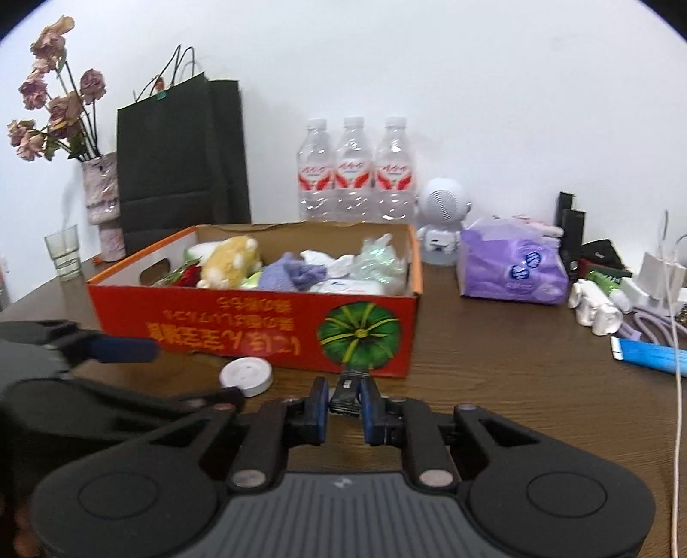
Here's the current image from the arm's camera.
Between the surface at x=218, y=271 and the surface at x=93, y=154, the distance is 48.5 centimetres.
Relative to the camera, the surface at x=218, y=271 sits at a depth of 34.6 centimetres.
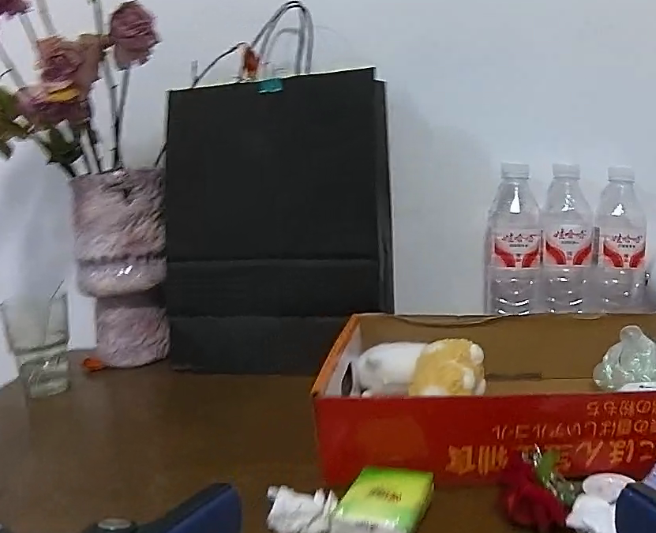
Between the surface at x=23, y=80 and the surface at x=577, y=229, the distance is 79.4 centimetres.
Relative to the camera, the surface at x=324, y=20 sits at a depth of 69.5 centimetres.
